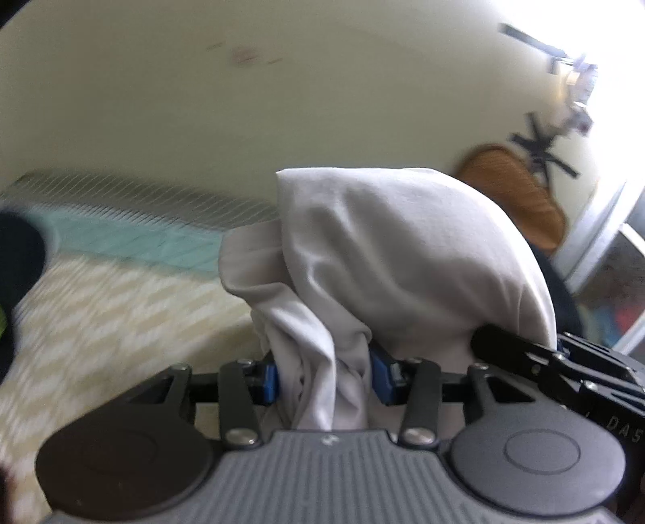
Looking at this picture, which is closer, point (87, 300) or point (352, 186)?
point (352, 186)

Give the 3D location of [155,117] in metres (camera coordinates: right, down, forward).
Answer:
(-0.226, -0.203, 0.302)

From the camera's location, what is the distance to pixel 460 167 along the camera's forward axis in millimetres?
415

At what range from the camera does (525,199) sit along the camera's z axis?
41.6 cm

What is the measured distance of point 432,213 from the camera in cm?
13.7

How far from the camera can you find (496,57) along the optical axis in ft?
0.96

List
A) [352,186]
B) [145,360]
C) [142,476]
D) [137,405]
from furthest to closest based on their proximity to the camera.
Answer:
[145,360] → [352,186] → [137,405] → [142,476]

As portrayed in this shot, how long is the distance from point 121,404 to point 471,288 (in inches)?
5.67

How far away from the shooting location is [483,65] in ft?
1.00

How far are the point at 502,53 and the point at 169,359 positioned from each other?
0.53m

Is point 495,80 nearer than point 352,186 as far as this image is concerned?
No

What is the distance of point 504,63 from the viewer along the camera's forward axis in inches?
11.70

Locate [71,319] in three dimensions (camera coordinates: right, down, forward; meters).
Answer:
(-0.223, 0.038, 0.187)

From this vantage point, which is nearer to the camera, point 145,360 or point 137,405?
point 137,405

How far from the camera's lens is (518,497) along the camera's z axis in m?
0.04

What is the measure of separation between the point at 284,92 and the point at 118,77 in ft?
0.75

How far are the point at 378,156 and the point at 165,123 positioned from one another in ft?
0.95

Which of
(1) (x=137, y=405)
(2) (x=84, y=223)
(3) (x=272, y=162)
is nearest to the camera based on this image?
(1) (x=137, y=405)

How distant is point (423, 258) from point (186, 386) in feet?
0.34

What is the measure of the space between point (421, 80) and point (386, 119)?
74mm

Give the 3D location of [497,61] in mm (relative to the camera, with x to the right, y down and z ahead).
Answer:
(232, -299, 297)

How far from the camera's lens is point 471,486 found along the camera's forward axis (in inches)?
1.65

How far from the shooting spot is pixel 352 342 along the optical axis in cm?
12.4
